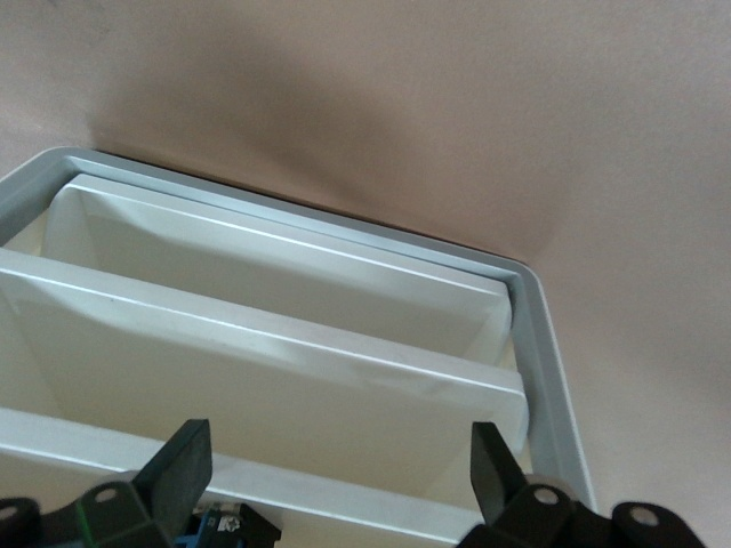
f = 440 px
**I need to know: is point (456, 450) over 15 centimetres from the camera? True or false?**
True

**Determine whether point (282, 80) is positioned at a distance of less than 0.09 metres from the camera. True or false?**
False

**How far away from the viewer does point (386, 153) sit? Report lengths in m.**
Roughly 0.227 metres from the viewpoint.

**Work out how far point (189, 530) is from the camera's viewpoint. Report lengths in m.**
It's 0.161 metres away.

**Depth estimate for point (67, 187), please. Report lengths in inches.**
Around 9.1 inches.

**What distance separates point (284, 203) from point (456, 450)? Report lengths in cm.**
Close to 16.4 centimetres.

